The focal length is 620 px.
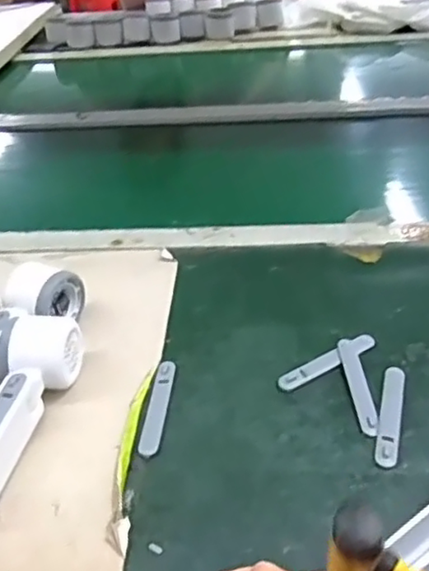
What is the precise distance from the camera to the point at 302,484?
1.408 feet

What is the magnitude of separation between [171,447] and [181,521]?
59 mm

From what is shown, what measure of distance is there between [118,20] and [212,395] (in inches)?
39.40

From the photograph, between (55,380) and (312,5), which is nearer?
(55,380)

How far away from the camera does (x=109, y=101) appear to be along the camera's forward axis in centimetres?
145.9

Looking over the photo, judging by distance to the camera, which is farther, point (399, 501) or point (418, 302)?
point (418, 302)

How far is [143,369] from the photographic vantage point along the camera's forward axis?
1.740 feet

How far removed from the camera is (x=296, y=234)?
0.67 metres

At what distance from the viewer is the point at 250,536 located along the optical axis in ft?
1.34

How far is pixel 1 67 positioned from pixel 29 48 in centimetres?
10.4

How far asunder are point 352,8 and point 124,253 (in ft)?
2.92

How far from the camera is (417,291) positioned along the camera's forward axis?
1.907 feet

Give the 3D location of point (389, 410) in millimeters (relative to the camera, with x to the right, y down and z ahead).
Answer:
(132, 95, 479)

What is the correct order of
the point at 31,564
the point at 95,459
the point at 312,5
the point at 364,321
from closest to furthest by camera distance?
the point at 31,564 < the point at 95,459 < the point at 364,321 < the point at 312,5

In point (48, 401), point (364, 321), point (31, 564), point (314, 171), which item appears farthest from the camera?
point (314, 171)

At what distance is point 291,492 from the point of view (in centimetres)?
42.7

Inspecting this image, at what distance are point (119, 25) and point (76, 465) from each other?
1.05 meters

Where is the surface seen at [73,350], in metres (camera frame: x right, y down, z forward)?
(-0.115, 0.054, 0.511)

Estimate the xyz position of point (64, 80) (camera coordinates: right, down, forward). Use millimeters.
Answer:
(-334, -458, 1373)

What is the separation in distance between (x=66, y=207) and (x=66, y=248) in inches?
39.77

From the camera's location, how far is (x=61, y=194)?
5.342ft

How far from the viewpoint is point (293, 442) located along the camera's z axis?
45.9 centimetres

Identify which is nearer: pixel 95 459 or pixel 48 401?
pixel 95 459
